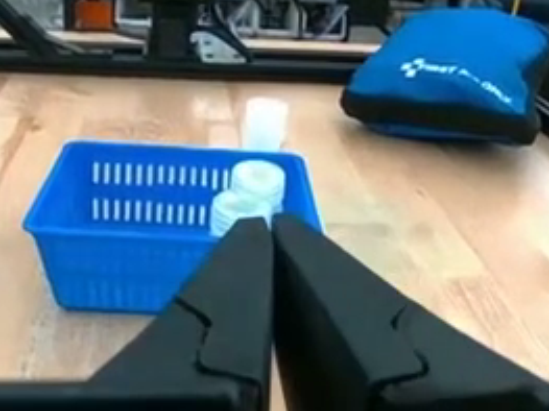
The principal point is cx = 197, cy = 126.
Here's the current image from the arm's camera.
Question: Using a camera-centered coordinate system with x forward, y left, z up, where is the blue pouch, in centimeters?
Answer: (57.4, -20.9, 3.7)

